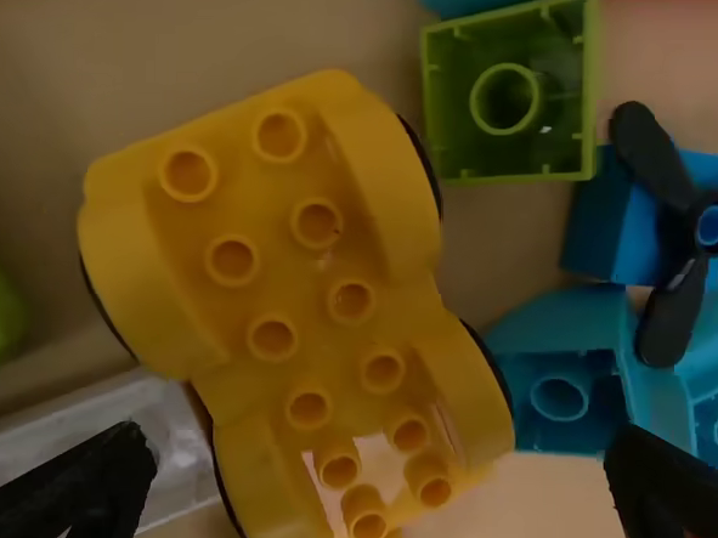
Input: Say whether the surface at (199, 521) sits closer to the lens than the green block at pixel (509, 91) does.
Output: no
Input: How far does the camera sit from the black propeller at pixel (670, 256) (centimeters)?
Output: Approximately 10.8 centimeters.
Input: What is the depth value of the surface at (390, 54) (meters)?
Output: That's 0.106 meters.
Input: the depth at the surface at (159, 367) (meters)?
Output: The depth is 0.077 meters.
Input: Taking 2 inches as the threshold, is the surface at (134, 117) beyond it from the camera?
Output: yes
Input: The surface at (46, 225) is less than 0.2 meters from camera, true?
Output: yes
